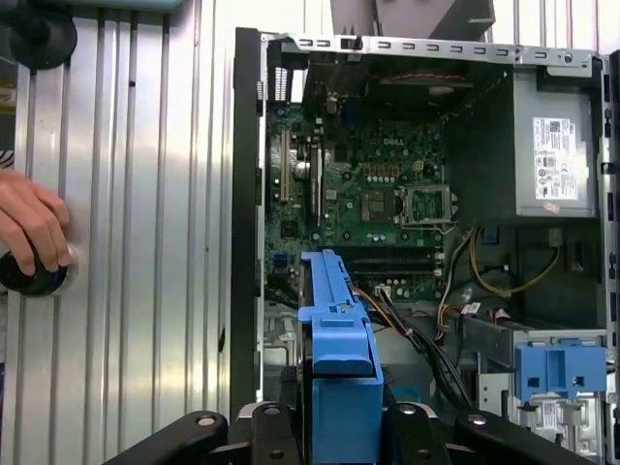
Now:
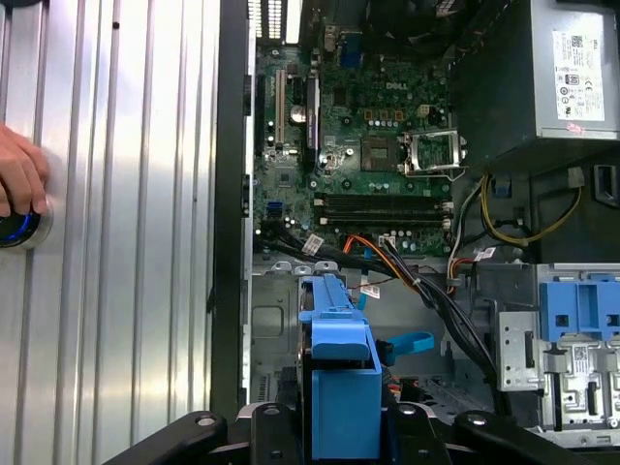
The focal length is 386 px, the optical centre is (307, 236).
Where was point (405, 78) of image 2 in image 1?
[401, 134]
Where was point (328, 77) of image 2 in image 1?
[330, 134]
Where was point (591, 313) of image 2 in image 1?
[559, 375]
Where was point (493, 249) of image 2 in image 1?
[478, 304]
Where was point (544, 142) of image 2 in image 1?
[524, 217]
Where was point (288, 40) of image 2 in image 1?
[292, 99]
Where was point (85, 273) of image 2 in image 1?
[108, 317]
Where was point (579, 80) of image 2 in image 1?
[556, 163]
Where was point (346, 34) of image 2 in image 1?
[347, 97]
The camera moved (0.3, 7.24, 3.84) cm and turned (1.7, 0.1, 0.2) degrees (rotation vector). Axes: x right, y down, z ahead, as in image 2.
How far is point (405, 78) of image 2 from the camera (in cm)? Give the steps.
Same point in image 1: (401, 134)
Lens distortion: small
Without the rotation = (401, 134) rotated by (-1.7, -0.1, -0.2) degrees = (399, 146)
Disparity in y = 146 - 78 = 68 px
Pixels from centre = 146 - 236 = -90 px
Depth = (focal length * move down - pixels from centre * move ahead) / disparity = (386 * 7.24 - (-90) * 3.84) / 68 = (2794.64 - (-345.6)) / 68 = 3140.24 / 68 = 46.2 cm
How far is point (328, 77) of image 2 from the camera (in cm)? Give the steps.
Same point in image 1: (330, 134)
Lens distortion: small
Without the rotation = (330, 134) rotated by (-1.7, -0.1, -0.2) degrees = (329, 146)
Disparity in y = 146 - 77 = 69 px
Pixels from centre = 146 - 236 = -90 px
Depth = (focal length * move down - pixels from centre * move ahead) / disparity = (386 * 7.24 - (-90) * 3.84) / 69 = (2794.64 - (-345.6)) / 69 = 3140.24 / 69 = 45.5 cm
